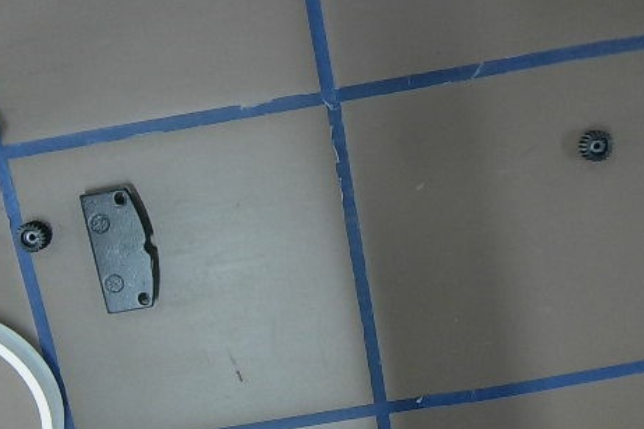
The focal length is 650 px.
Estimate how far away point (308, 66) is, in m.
0.446
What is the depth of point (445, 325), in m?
0.483
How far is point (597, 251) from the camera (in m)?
0.472
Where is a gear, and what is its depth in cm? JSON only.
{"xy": [595, 145], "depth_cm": 45.5}
